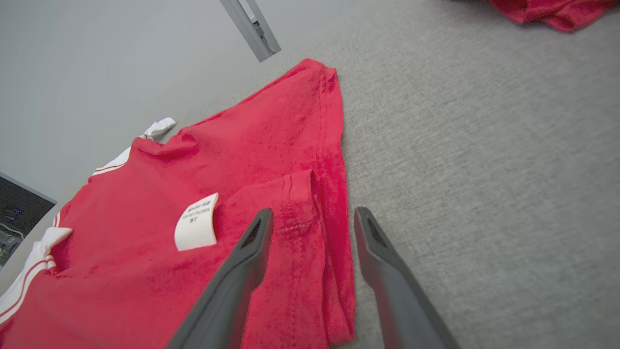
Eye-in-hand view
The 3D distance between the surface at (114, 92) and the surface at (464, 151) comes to 85.3 cm.
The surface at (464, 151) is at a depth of 11.6 cm.
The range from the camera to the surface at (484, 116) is 12.1 cm.
